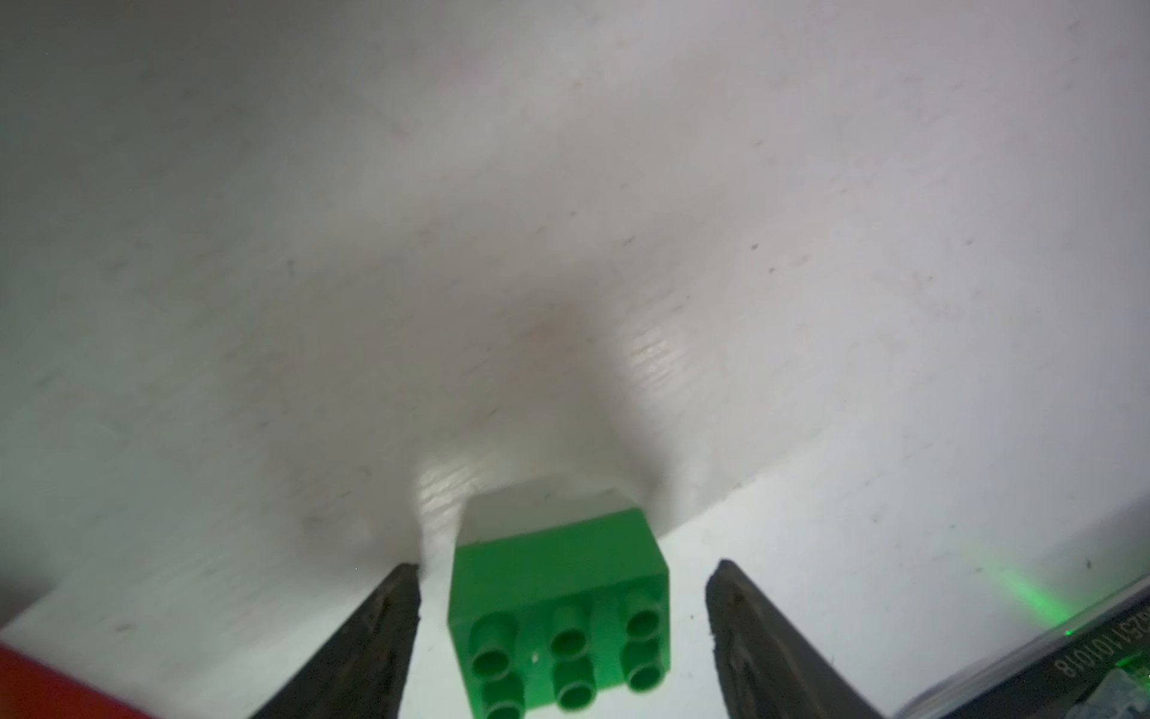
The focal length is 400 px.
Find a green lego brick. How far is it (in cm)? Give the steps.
Position in the image: (560, 600)
Edges: (453, 641), (668, 595)
Span in pixels = √((668 - 453)² + (641 - 595)²) = 220 px
Physical span ≈ 4.6 cm
Distance from the camera = focal length × physical span / span in pixels = 400 × 4.6 / 220 = 8.4 cm
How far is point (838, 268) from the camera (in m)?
0.089
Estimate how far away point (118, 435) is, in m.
0.079
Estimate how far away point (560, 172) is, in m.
0.075
